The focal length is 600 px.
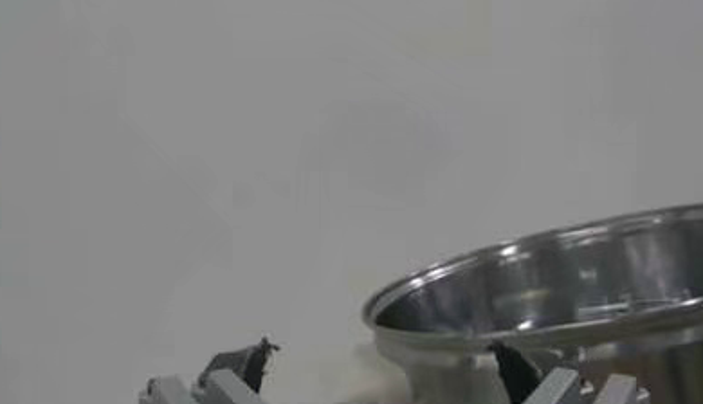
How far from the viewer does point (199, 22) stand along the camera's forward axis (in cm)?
69.3

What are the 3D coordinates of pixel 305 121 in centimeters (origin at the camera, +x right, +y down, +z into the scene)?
(-5.5, -9.5, 70.9)

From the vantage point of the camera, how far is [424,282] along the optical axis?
467 mm

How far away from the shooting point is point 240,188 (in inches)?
27.77

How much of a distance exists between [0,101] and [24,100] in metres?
0.026

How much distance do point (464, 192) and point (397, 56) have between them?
18.1cm

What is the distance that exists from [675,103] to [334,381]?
1.791 feet

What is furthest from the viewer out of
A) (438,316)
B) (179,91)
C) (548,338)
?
(179,91)

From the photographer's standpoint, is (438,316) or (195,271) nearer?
(438,316)

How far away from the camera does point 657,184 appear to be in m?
0.742

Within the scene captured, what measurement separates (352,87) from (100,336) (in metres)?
0.421

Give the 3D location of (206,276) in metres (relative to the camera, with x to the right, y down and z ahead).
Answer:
(-0.174, 0.089, 0.706)

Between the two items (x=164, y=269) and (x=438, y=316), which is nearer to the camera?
(x=438, y=316)

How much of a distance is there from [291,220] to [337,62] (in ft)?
0.644

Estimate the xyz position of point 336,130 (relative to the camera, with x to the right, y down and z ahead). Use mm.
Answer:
(-19, -84, 712)

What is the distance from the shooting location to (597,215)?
73.7 centimetres

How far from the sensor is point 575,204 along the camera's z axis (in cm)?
73.6

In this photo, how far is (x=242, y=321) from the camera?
0.711 metres

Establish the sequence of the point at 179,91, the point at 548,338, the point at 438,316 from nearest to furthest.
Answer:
1. the point at 548,338
2. the point at 438,316
3. the point at 179,91

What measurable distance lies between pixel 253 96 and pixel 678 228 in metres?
0.466

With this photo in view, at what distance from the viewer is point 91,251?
694 mm

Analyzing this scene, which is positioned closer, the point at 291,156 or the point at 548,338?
the point at 548,338

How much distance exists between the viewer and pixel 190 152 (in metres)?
0.699
